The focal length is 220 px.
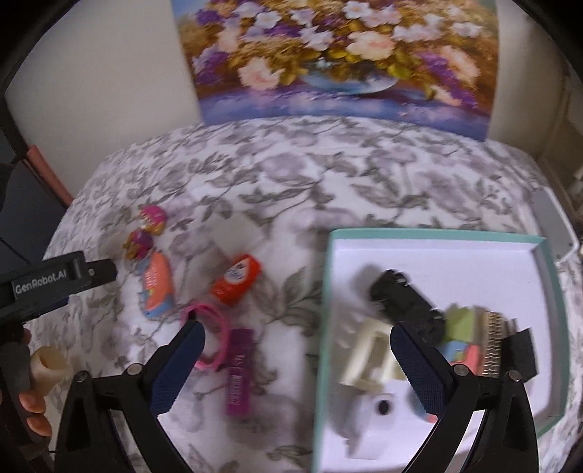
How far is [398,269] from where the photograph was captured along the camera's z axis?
19.1 centimetres

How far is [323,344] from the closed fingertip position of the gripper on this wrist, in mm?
35

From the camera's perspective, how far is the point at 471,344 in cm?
13.0

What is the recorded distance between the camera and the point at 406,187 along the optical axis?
0.240 meters

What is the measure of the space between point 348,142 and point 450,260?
0.218 meters

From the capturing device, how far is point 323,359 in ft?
0.466

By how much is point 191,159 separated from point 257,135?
0.124 m

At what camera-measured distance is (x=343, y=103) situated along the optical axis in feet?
1.053

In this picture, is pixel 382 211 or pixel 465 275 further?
pixel 382 211

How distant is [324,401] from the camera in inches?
5.18

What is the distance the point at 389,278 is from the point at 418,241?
5.8 centimetres

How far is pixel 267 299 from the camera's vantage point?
20.0 cm

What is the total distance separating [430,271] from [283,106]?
14.48 inches

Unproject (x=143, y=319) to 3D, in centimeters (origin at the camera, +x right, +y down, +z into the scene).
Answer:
(-17.4, 7.3, 20.6)

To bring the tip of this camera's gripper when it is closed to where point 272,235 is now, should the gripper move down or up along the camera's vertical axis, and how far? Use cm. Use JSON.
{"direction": "up", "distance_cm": 5.8}

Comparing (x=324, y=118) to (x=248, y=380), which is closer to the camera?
(x=248, y=380)

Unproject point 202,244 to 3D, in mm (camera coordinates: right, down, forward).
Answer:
(-106, -14, 243)

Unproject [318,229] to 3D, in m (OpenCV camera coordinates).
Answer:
(0.024, -0.027, 0.228)

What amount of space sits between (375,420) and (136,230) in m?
0.330

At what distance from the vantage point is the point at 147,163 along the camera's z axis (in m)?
0.382

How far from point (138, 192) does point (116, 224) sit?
0.244 ft

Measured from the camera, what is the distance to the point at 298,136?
318 millimetres

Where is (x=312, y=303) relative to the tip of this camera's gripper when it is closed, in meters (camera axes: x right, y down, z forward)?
(0.014, 0.005, 0.063)

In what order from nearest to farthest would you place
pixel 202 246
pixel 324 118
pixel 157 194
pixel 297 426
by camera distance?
pixel 297 426 → pixel 202 246 → pixel 157 194 → pixel 324 118

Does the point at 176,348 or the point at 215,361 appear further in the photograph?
the point at 215,361

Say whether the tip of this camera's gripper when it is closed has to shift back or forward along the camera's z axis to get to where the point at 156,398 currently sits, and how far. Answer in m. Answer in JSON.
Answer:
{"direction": "back", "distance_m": 0.074}

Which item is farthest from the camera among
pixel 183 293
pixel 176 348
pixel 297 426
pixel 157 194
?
pixel 157 194
